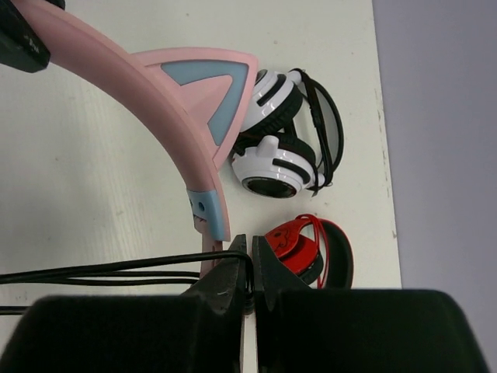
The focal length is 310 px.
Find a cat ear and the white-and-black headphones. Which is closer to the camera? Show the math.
Cat ear: pixel (214, 79), depth ≈ 12.5 cm
White-and-black headphones: pixel (273, 163), depth ≈ 32.4 cm
Comparison: 12.5 < 32.4
Closer to the camera: cat ear
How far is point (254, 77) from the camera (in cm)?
13.5
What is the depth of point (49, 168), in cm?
28.5
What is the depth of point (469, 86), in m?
0.450
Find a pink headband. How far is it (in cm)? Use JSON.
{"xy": [192, 106], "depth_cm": 12.3}
